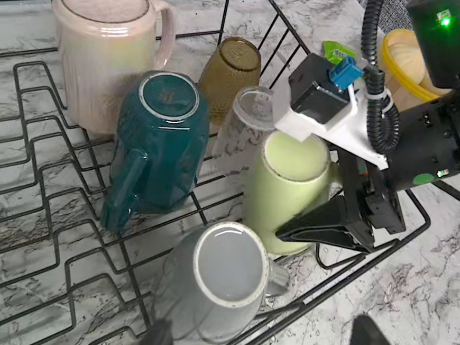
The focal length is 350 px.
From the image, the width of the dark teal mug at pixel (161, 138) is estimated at 7cm.
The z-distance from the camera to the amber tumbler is 37cm.
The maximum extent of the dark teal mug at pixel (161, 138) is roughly 11cm.
